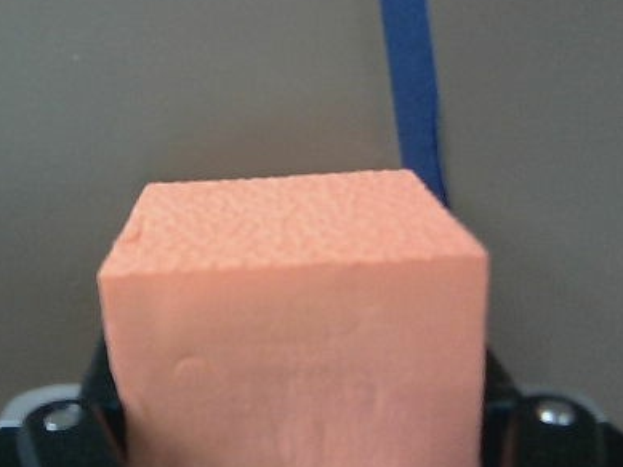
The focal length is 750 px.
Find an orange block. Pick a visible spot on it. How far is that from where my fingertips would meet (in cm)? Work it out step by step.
Where the fingertips would meet: at (286, 347), depth ≈ 15.9 cm
Orange block: at (295, 319), depth ≈ 11.3 cm
Ahead = object depth − fingertip depth = 11.3 − 15.9 = -4.6 cm
Right of the fingertips ≈ -0.2 cm
Down from the fingertips ≈ -1.5 cm
Straight-line distance = √(ahead² + right² + down²) = √((-4.6)² + (-0.2)² + (-1.5)²) = 4.8 cm
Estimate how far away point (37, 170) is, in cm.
17.2
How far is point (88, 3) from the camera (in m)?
0.165
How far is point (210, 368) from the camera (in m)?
0.115
